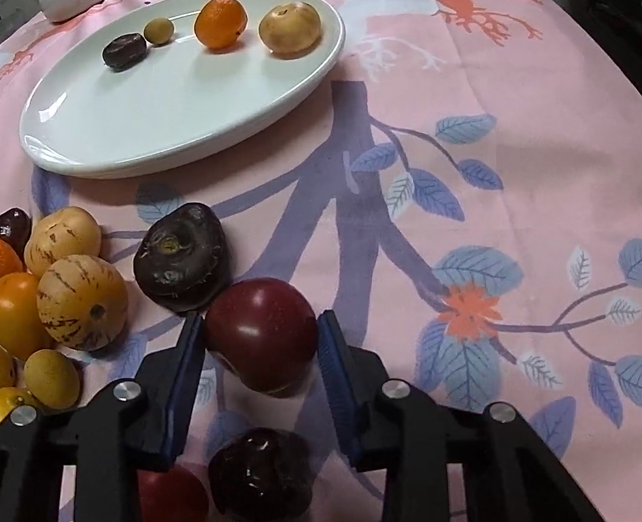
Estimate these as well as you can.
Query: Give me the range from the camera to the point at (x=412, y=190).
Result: 17.8 centimetres
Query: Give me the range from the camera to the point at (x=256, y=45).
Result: 25.0 centimetres
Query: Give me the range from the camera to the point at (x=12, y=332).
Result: 11.6 centimetres
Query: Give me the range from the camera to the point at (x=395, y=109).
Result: 20.8 centimetres
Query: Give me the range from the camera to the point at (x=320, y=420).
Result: 12.8 centimetres
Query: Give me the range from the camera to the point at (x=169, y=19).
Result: 25.6 centimetres
